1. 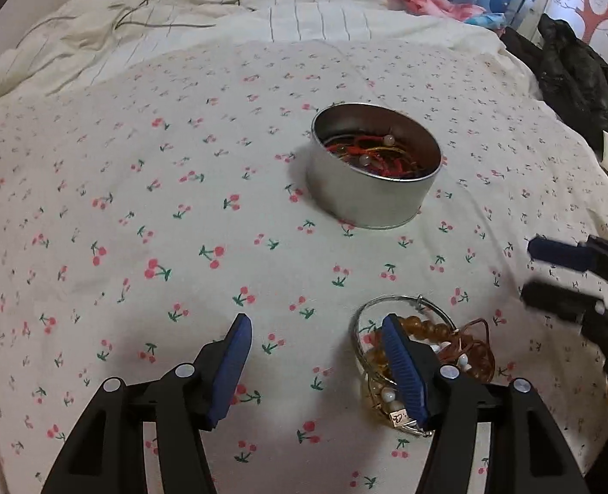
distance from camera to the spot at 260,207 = 0.18 m.
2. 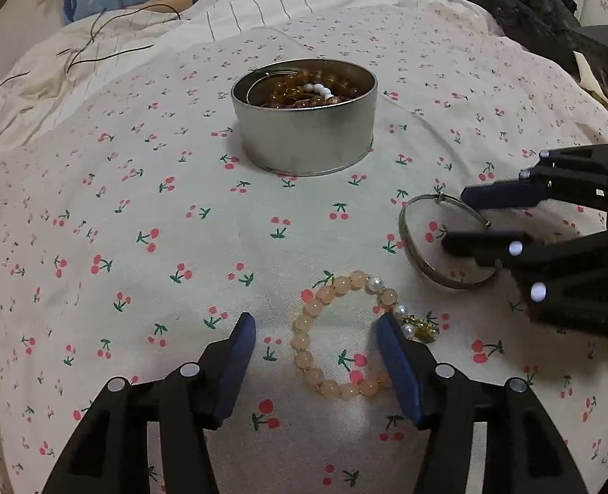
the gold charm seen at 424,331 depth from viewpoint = 0.11 m.
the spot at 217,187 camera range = 0.16 m.
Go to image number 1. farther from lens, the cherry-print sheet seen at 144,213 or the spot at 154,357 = The cherry-print sheet seen at 144,213.
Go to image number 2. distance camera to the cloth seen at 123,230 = 0.14 m.
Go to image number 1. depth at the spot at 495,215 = 0.20 m.
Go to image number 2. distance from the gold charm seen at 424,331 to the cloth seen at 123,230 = 0.18 m.
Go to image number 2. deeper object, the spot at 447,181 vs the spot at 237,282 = The spot at 447,181.
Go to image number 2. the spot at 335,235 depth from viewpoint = 0.14 m.
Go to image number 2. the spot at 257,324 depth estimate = 0.12 m.
